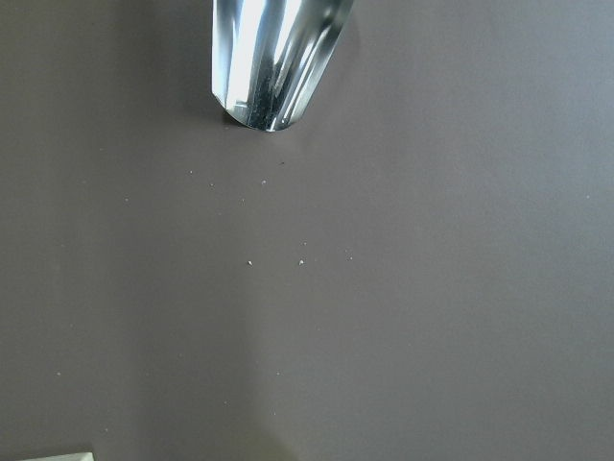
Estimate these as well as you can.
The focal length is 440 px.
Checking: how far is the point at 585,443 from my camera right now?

33.7 cm

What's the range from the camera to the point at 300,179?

34.1 cm

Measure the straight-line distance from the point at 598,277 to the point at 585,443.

12.7 cm

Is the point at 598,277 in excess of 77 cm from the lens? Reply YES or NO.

NO

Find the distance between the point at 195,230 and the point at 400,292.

16.5 cm

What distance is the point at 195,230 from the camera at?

34.3 cm

